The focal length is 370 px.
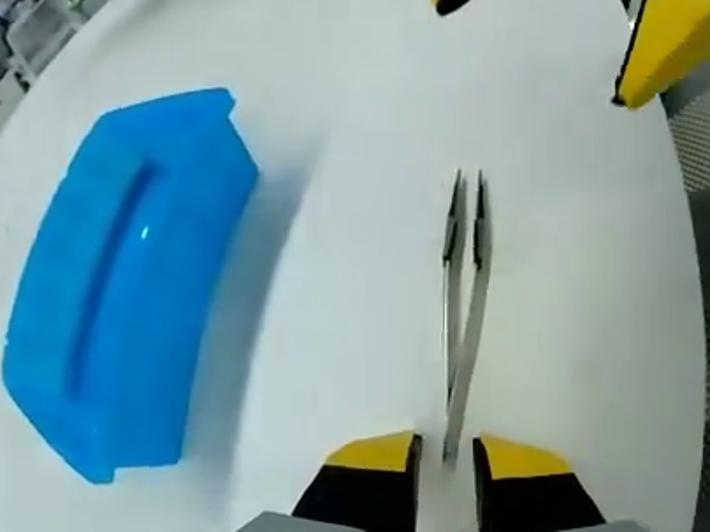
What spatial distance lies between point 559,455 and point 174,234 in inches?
6.65

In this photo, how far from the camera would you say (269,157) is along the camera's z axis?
0.648ft

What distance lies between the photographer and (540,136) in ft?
0.535

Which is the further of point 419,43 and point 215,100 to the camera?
point 419,43

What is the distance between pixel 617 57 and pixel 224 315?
28.6cm

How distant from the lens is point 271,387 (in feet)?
0.483

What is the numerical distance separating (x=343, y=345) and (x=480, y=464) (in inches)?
2.90

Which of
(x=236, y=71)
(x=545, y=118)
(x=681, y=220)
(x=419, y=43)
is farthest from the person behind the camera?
(x=236, y=71)

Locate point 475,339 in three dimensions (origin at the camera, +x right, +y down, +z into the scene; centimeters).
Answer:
(4.5, 2.9, 13.4)

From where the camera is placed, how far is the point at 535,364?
0.124m

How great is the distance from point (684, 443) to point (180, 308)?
216 millimetres

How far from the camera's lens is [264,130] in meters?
0.208

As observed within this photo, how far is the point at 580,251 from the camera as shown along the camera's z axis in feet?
0.445

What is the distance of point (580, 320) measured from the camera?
0.125m

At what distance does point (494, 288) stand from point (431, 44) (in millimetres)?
171

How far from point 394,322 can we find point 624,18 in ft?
0.993

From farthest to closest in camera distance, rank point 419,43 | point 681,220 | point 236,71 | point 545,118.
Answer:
1. point 236,71
2. point 419,43
3. point 545,118
4. point 681,220

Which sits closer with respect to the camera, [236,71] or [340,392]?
[340,392]

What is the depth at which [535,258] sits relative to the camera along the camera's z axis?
140 millimetres

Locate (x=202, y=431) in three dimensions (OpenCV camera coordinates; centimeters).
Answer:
(-7.3, 7.2, 14.7)

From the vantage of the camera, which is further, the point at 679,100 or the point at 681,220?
the point at 679,100

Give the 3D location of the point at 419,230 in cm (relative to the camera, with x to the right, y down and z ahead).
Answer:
(2.7, -1.5, 15.8)

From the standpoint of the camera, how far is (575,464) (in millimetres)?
105
